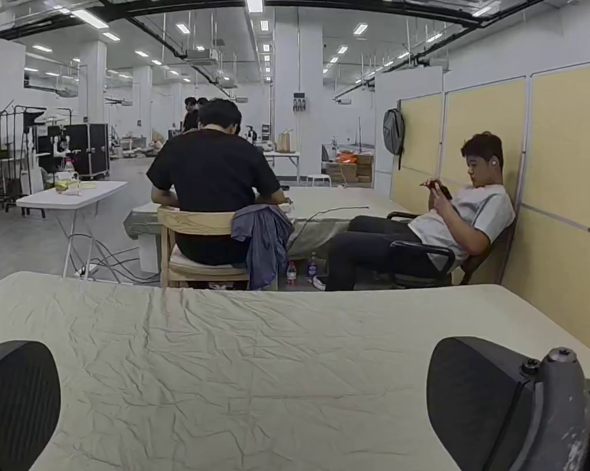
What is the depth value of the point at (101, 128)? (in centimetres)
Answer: Roughly 599.5 cm
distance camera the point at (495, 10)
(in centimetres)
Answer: Roughly 563.2 cm
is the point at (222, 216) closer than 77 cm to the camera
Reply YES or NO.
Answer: NO
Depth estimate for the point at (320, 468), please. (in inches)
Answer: Roughly 19.8 in
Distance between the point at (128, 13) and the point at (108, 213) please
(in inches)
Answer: Roughly 166.2 in
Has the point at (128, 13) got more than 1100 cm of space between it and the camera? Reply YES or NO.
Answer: NO
